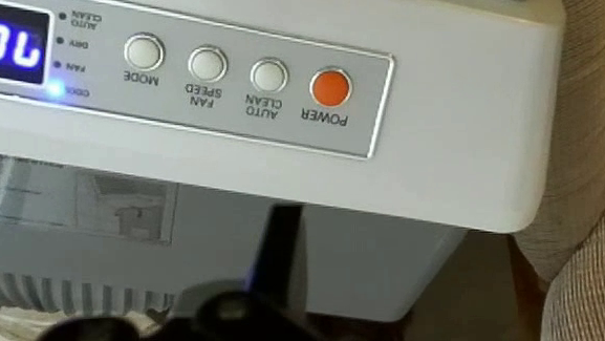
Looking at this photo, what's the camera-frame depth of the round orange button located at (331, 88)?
13.0 inches.
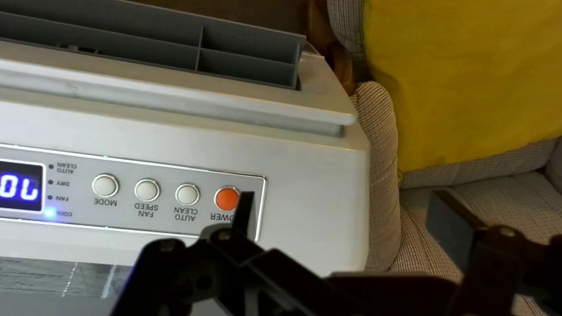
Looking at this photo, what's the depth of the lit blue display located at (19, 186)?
7.9 inches.
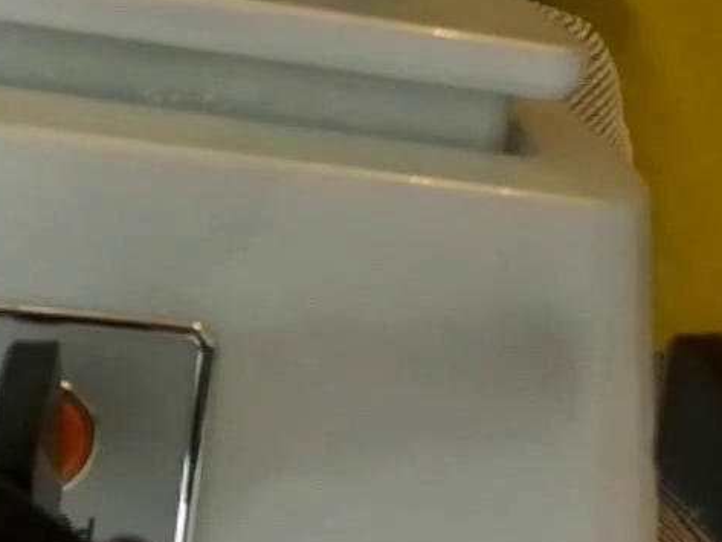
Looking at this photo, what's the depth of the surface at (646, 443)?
7.8 inches.
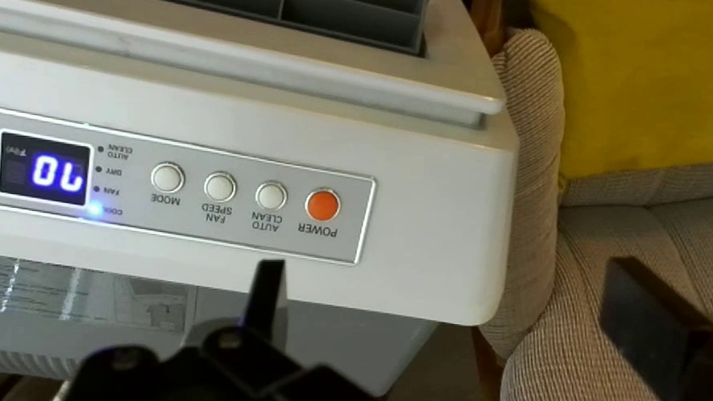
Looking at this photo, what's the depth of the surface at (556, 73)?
21.2 inches.
